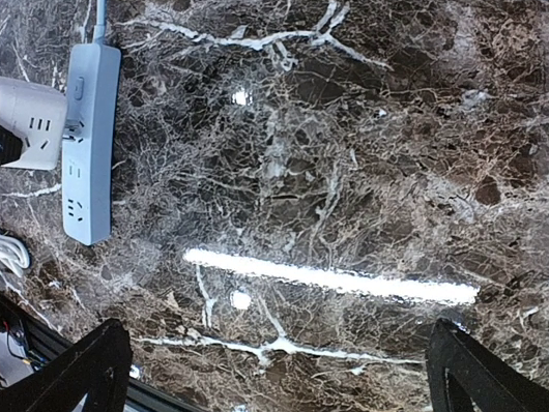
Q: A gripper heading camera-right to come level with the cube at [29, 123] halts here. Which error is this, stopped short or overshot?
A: Overshot.
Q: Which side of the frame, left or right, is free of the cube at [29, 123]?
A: Right.
